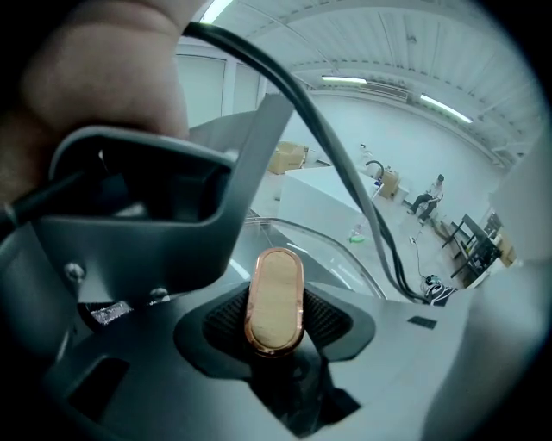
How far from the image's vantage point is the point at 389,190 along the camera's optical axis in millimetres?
2631

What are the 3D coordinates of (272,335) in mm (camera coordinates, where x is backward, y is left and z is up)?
(-62, 1, -69)

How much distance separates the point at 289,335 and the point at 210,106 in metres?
3.61

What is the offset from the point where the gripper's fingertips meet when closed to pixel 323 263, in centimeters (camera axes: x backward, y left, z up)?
(-6.7, -6.3, -1.1)

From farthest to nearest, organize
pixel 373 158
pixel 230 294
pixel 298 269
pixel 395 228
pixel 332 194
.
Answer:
pixel 373 158, pixel 395 228, pixel 332 194, pixel 298 269, pixel 230 294

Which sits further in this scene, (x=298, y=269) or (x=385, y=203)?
(x=385, y=203)

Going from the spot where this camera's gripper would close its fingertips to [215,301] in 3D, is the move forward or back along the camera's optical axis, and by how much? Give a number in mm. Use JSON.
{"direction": "back", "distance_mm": 50}

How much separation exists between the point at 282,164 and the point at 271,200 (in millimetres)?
1223

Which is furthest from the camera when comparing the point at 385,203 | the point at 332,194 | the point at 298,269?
the point at 385,203

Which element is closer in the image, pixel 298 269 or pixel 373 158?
pixel 298 269

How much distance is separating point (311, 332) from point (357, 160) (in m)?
4.68

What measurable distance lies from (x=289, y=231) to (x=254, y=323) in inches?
6.65

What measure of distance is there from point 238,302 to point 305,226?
1108 mm

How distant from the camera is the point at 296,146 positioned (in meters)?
2.64

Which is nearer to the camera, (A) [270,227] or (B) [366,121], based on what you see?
(A) [270,227]

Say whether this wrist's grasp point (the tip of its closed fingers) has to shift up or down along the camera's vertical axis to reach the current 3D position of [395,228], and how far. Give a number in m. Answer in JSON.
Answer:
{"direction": "down", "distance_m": 0.096}

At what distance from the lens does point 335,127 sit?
3524 mm

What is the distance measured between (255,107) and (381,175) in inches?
138.45

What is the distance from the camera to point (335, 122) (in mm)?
3453

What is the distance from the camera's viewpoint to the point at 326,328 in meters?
0.06

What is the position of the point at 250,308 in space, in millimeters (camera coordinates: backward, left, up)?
(-74, 16, -58)

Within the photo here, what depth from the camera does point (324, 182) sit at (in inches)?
42.10

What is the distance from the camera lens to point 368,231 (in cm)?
151.2

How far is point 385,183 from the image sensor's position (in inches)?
103.50

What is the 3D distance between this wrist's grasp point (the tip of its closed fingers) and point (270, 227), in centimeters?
12.6

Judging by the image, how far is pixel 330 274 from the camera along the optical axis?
0.541ft

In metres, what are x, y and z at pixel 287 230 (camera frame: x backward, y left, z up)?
(-0.227, -0.023, -0.019)
